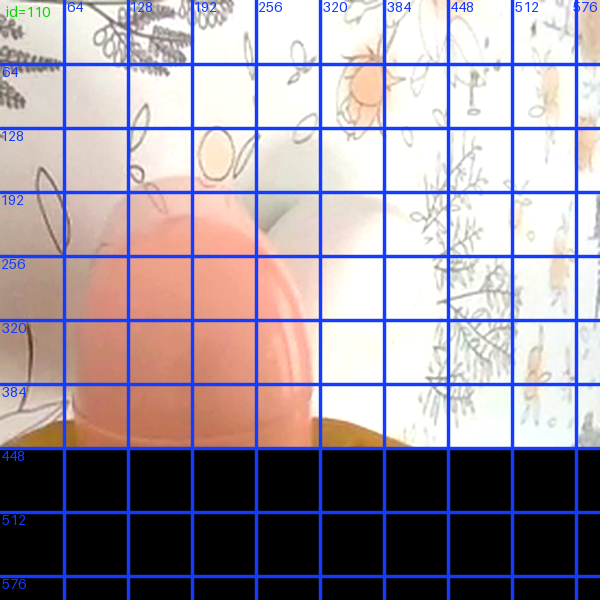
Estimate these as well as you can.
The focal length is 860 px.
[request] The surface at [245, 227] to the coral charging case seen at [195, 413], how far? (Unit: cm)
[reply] 1.8 centimeters
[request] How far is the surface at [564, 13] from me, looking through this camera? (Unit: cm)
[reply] 26.9 centimeters
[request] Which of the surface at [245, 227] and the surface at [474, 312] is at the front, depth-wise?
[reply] The surface at [245, 227]
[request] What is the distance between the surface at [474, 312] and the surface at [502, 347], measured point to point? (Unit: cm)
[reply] 2.6 centimeters
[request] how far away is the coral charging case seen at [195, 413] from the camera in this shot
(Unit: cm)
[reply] 7.1 centimeters
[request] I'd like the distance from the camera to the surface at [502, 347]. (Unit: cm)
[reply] 25.9 centimeters
